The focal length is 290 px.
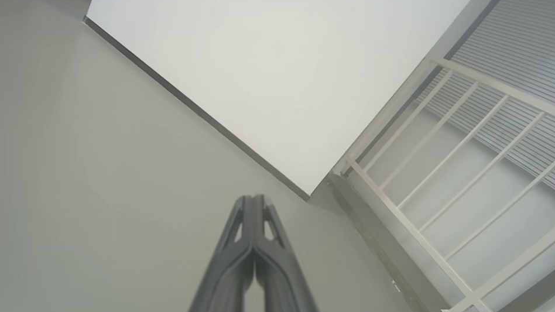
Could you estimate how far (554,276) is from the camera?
39.56 inches

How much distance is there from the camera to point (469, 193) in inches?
46.46

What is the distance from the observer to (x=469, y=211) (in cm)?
116.7

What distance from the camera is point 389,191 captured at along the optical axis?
1419 mm

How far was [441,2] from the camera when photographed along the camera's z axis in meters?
1.00

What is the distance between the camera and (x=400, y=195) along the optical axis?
1381 mm

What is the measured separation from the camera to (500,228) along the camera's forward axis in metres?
1.10

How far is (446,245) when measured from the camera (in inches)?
47.50

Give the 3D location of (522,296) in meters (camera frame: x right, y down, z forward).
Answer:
(0.894, 0.513, 1.052)

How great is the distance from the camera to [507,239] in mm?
1079
